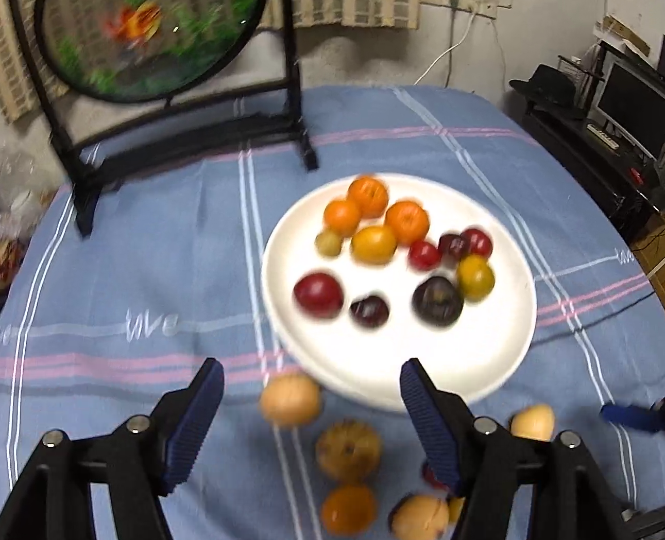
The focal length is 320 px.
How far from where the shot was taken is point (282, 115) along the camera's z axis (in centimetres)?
40.8

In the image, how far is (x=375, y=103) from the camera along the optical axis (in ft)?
1.67

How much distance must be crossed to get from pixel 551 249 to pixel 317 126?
38.6 cm

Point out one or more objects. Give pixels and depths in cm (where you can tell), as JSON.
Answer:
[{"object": "black stand", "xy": [187, 123]}, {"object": "monitor", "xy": [641, 108]}, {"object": "white plate", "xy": [481, 365], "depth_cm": 23.5}]

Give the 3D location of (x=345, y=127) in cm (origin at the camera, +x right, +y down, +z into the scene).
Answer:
(2.3, -22.4, 46.3)

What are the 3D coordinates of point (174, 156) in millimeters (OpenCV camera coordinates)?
(-222, -165, 392)

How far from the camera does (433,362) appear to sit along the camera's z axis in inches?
9.64

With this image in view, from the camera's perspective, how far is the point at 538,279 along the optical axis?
11.65 inches

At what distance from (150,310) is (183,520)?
196mm

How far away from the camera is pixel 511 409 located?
0.22 m

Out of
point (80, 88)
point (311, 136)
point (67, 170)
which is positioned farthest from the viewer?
point (311, 136)

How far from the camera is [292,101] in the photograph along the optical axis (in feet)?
1.28

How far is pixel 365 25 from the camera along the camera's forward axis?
693mm

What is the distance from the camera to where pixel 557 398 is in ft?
0.72

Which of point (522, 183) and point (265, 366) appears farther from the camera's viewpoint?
point (522, 183)

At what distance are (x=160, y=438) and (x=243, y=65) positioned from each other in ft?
3.58

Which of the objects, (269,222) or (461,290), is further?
(269,222)

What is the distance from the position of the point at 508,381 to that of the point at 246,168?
405 mm
